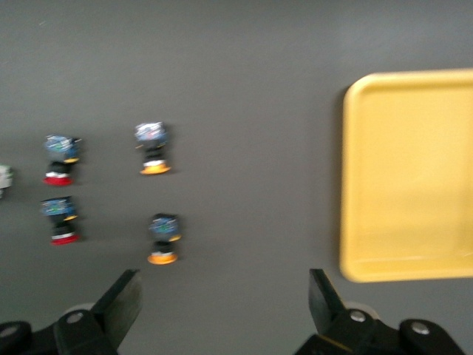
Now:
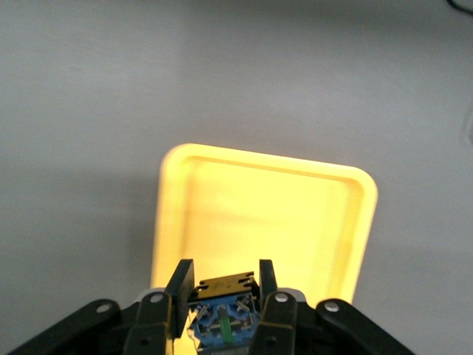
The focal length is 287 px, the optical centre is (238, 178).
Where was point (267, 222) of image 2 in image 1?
[425, 133]
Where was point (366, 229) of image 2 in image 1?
out of view
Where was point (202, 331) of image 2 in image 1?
moved
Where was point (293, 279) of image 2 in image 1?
[452, 179]
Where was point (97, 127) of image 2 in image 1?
[273, 80]
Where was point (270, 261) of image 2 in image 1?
on the gripper
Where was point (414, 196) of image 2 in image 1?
out of view
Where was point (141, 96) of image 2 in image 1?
[308, 46]
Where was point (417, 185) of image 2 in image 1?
out of view
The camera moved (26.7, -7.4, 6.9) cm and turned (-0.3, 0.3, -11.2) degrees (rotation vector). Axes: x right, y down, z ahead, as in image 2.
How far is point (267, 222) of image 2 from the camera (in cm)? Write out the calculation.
Same point in image 1: (425, 133)
Lens distortion: small
Corrected for the turn = (425, 133) rotated by (0.3, -0.3, 11.2) degrees = (428, 169)
Disparity in x = 428 - 267 = 161 px
Pixels from centre = 428 - 238 = 190 px
Depth = (focal length · move right - pixels from centre · move ahead) / disparity = (287 · 26.7 - 190 · 6.9) / 161 = (7662.9 - 1311) / 161 = 6351.9 / 161 = 39.5 cm
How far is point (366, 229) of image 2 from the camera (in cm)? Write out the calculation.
Same point in image 1: out of view, so can't triangulate
Depth ≈ 35.9 cm
